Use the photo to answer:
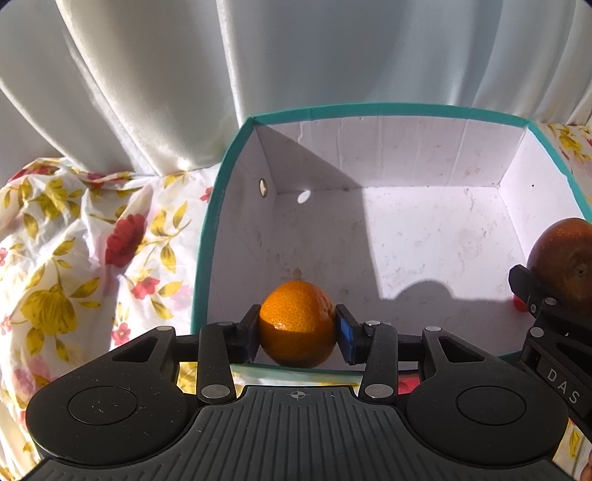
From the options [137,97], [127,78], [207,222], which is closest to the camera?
[207,222]

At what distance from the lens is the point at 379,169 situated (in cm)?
27.5

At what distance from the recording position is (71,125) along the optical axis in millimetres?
263

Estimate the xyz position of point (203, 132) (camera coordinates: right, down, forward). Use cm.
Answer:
(-11.7, -14.2, 31.7)

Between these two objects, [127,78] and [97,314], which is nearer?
[127,78]

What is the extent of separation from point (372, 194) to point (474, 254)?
0.128m

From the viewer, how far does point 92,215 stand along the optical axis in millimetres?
299

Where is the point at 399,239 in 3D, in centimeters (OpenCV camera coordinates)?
(10.1, -0.5, 26.0)

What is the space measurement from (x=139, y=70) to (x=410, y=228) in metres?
0.334

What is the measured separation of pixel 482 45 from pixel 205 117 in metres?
0.379

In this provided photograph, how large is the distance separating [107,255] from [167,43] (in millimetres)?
262

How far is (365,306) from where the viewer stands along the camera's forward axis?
0.231m

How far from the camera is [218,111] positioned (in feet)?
0.987

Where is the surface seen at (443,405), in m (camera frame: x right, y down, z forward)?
(0.035, 0.038, 0.051)

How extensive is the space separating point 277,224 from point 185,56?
0.214m

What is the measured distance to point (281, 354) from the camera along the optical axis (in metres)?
0.115

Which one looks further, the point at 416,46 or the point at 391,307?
the point at 416,46

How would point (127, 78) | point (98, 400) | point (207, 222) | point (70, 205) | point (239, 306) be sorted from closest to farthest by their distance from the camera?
point (98, 400), point (207, 222), point (239, 306), point (127, 78), point (70, 205)

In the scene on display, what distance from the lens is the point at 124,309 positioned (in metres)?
0.267

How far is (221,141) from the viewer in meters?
0.339

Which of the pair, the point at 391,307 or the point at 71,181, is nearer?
the point at 391,307

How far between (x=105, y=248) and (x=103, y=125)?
172 millimetres

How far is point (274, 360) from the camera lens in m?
0.119
